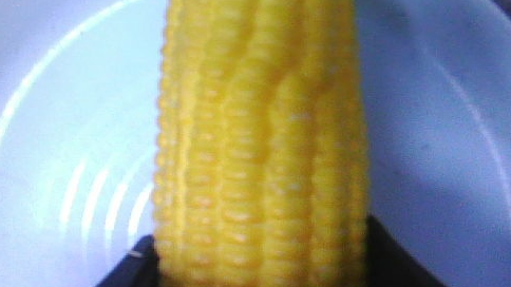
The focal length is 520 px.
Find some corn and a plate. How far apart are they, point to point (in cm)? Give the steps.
Corn: at (261, 191), depth ≈ 9.6 cm
Plate: at (38, 126), depth ≈ 15.4 cm
Difference across the image ≈ 6.6 cm
Depth difference = 15.4 - 9.6 = 5.8 cm
Total distance = √(difference across the image² + depth difference²) = √(6.6² + 5.8²) = 8.8 cm
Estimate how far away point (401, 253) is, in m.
0.099
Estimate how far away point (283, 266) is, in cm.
9.4
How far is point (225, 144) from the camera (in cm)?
9.9
